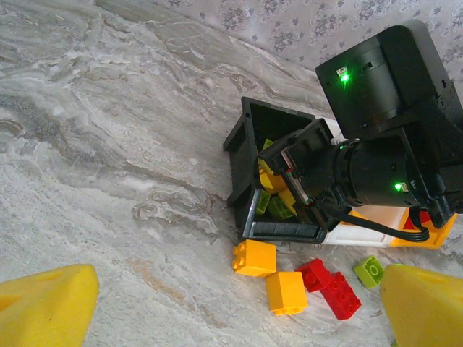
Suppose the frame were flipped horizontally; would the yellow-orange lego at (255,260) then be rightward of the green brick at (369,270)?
Yes

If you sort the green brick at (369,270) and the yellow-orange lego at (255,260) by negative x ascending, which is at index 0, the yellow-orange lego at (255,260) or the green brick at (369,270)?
The green brick

